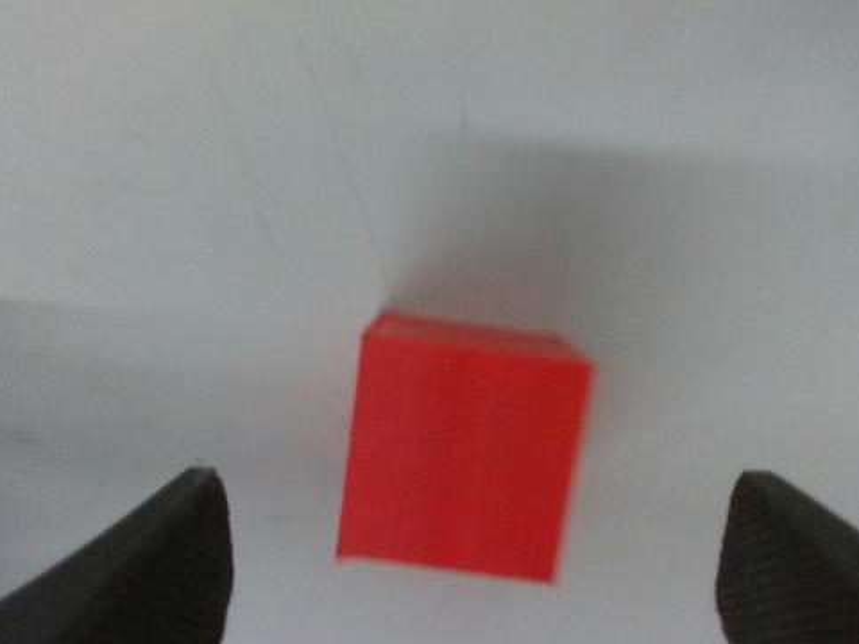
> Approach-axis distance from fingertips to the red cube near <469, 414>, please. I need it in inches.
About 2.1 in.
